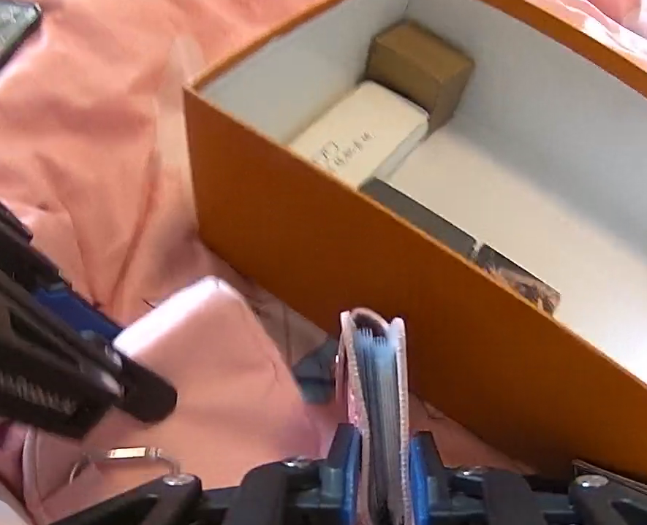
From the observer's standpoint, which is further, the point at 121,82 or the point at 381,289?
the point at 121,82

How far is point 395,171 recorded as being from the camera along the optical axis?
368 mm

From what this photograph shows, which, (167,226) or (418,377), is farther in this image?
(167,226)

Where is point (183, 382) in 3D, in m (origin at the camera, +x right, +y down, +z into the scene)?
(-0.053, 0.044, 0.199)

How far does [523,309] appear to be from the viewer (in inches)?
7.39

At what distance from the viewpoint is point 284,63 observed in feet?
0.94

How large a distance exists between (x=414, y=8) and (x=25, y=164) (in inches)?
11.01

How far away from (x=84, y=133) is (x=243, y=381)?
0.17m

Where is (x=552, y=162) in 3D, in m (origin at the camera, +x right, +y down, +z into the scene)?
(0.170, -0.078, 0.383)

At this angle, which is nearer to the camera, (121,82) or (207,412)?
(207,412)

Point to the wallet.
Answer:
[379, 397]

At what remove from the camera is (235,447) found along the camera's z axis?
0.687 feet

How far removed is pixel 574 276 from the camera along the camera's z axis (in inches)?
13.35

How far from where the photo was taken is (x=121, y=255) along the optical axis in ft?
0.96

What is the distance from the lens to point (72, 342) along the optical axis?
124mm

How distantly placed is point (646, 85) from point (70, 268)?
353mm

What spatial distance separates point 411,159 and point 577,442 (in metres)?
0.23

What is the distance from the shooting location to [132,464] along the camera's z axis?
186 millimetres
